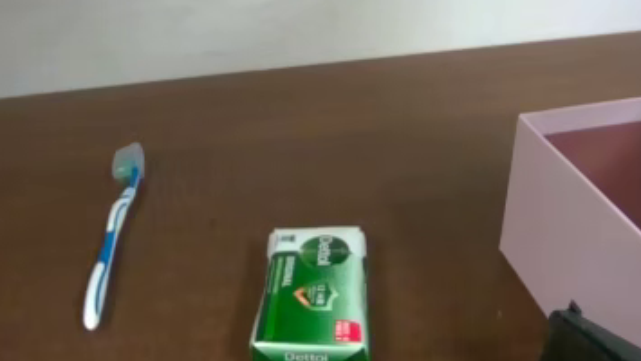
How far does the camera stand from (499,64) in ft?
1.966

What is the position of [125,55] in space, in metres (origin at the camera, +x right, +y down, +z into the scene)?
(-0.207, -0.133, 0.596)

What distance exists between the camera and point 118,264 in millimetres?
372

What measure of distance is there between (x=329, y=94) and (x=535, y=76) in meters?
0.194

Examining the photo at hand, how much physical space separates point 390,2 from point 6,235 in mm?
419

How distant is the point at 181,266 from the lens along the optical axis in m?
0.369

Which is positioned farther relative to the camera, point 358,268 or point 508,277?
point 508,277

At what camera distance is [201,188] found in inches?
17.41

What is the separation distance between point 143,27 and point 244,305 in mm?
362

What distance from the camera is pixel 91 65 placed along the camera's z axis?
0.598 metres

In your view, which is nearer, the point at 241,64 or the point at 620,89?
the point at 620,89

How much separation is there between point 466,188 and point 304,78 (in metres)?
0.238

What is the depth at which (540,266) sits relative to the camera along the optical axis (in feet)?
1.059

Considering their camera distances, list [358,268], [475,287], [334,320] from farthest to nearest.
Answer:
[475,287] → [358,268] → [334,320]

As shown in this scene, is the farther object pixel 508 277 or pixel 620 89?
pixel 620 89

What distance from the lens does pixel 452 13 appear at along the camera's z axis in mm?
613

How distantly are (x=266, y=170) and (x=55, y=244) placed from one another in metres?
0.164

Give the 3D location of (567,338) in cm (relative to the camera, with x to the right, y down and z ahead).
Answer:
(3.6, 2.3, 9.3)

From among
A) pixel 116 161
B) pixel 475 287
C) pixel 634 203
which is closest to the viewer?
pixel 475 287

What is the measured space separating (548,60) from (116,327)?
48.1 cm

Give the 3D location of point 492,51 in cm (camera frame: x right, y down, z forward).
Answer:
(17.8, -13.6, 62.7)

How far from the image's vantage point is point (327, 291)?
0.304m

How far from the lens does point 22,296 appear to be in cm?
35.0
